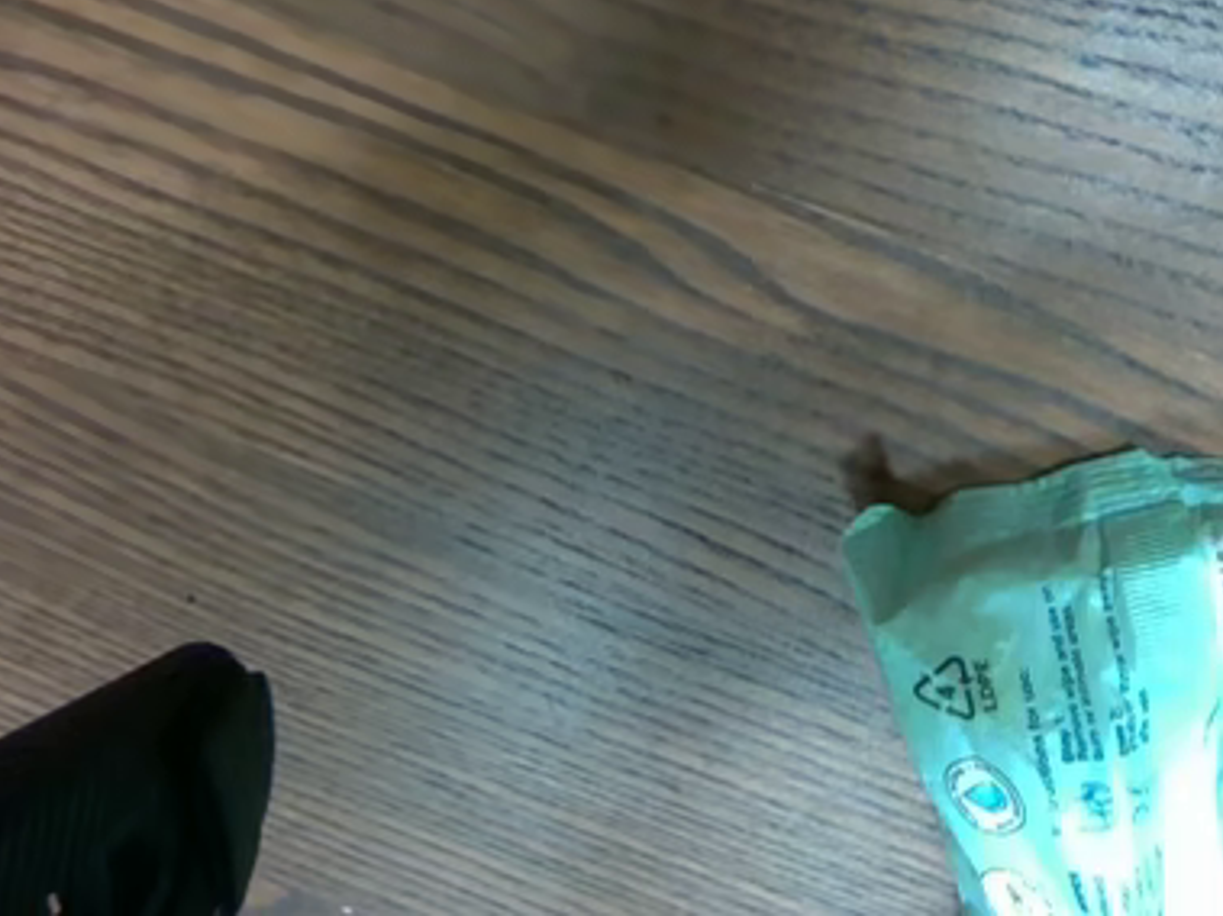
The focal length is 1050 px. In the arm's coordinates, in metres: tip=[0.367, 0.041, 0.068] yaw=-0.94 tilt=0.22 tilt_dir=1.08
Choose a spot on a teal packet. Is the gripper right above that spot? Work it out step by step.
Teal packet: at (1108, 604)
Spot straight below the gripper: (794, 431)
Offset right in the image ≈ 0.046 m
Offset up in the image ≈ -0.016 m
Image right, in the arm's axes = (cos(yaw), sin(yaw)) = (cos(-0.94), sin(-0.94)) = (0.590, -0.808)
Image up, in the arm's axes = (-sin(yaw), cos(yaw)) = (0.808, 0.590)
Move = offset right × image right + offset up × image up = 0.046 × (0.590, -0.808) + (-0.016) × (0.808, 0.590) = (0.014, -0.047) m
Target = tip + move = (0.367, 0.041) + (0.014, -0.047) = (0.381, -0.006) m
Length of the move = √(0.014² + (-0.047)²) = 0.049 m
Lined up (within 0.02 m)? 0.049 ≥ 0.02, so no
